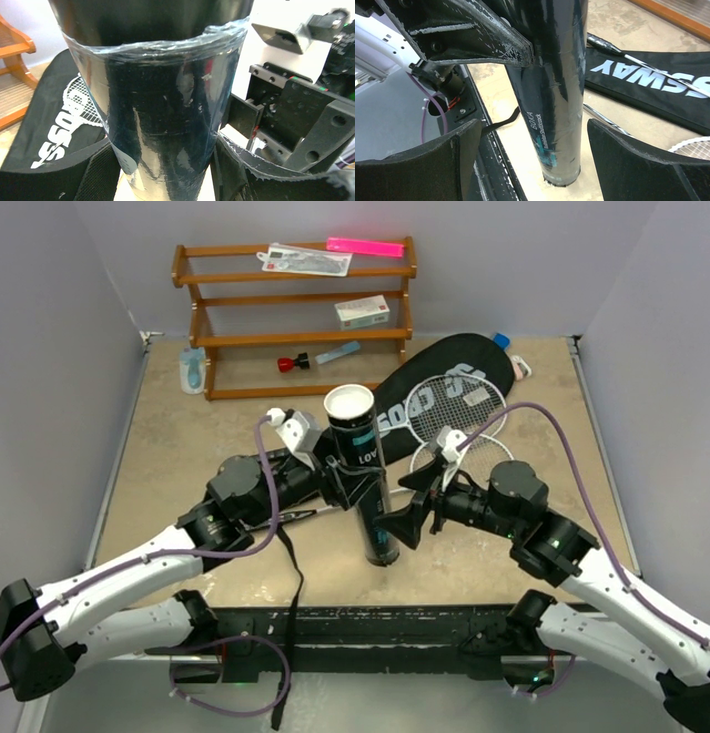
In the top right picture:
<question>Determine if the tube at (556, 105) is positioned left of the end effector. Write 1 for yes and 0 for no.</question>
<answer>0</answer>
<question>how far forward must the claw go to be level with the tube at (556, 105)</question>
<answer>The tube at (556, 105) is 0.9 centimetres ahead.</answer>
